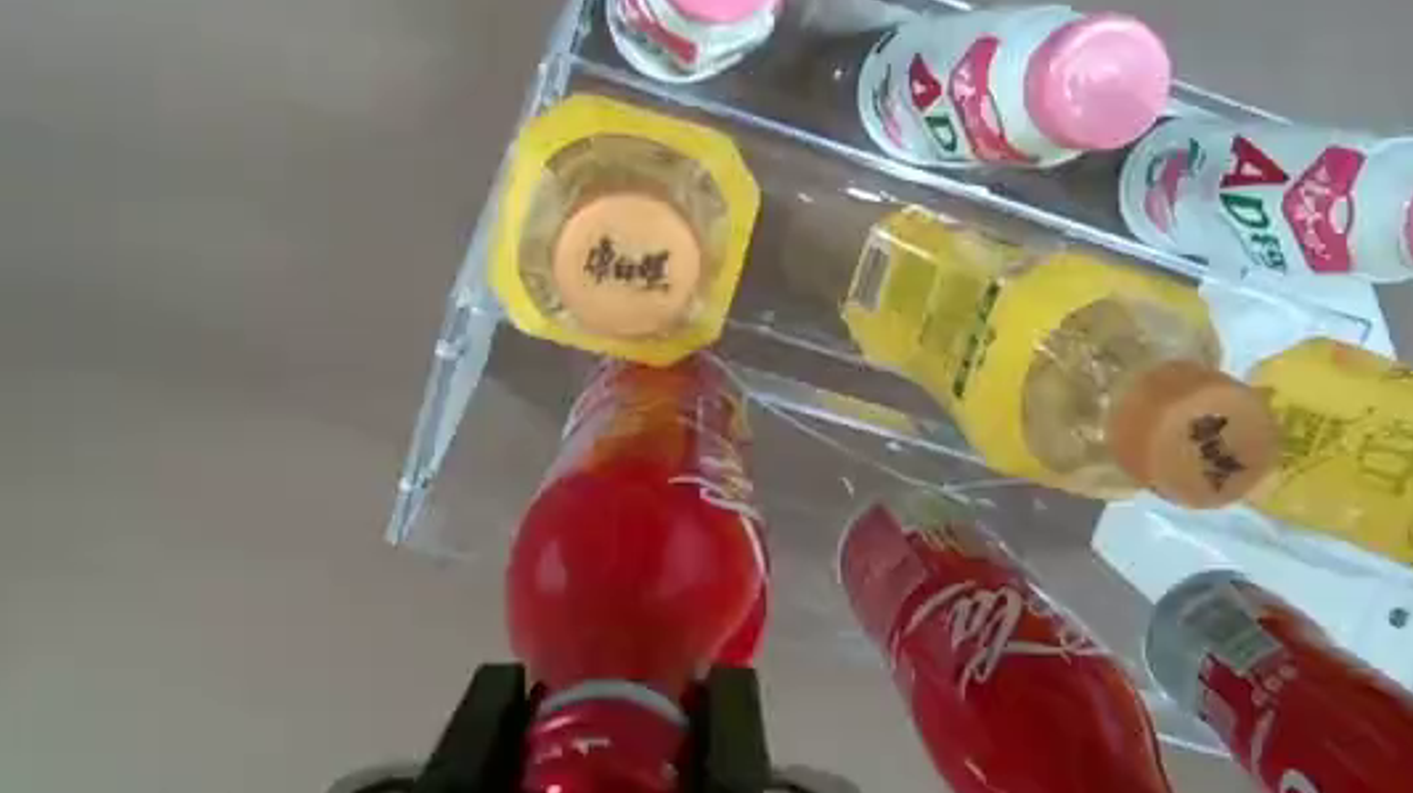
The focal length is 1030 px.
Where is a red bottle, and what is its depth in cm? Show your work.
Location: (634, 558)
Opposite edges: (516, 649), (746, 655)
Size in pixels = sqrt((746 - 516)^2 + (655 - 649)^2) = 230 px
Real size: about 4.0 cm
Depth = focal length * real size / size in pixels = 1030 * 4.0 / 230 = 17.9 cm
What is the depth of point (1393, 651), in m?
0.366
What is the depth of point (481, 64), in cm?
48.5
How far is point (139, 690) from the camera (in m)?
0.558
